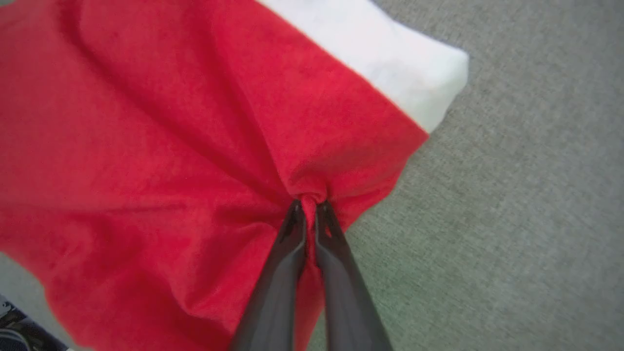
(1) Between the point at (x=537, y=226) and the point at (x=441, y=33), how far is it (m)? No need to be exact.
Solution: Approx. 0.10 m.
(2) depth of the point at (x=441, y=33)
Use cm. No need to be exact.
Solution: Approx. 11 cm.
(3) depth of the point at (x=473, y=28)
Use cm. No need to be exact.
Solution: Approx. 11 cm.
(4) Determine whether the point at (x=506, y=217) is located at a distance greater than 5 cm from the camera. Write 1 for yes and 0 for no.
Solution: 1
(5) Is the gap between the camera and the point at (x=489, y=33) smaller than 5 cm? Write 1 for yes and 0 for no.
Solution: 0
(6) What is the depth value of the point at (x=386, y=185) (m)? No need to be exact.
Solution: Approx. 0.10 m.
